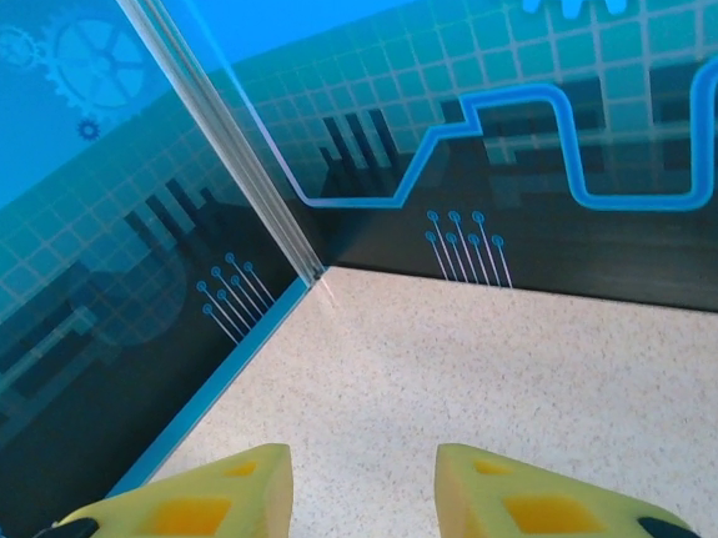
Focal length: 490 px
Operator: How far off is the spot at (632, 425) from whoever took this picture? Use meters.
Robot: 0.492 meters.
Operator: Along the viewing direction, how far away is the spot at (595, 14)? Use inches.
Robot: 16.7 inches.
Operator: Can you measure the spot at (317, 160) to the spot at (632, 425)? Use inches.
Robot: 21.9 inches.
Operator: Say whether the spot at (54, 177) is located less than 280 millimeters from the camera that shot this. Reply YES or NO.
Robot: NO.
